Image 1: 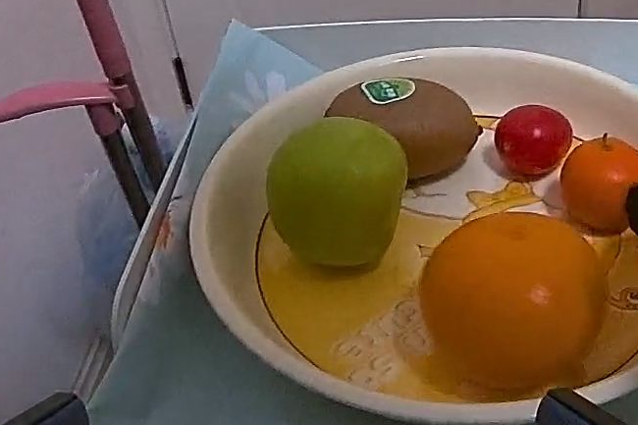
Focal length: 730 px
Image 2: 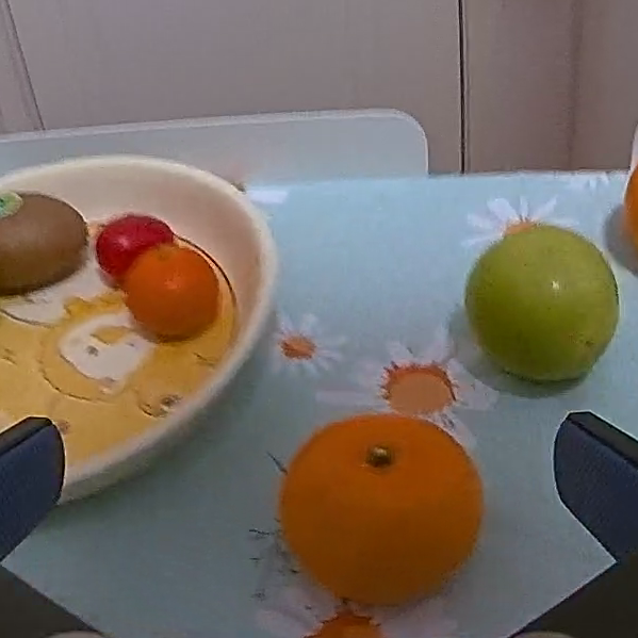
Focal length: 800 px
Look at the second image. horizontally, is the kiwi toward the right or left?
Left.
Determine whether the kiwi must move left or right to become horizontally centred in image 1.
Left.
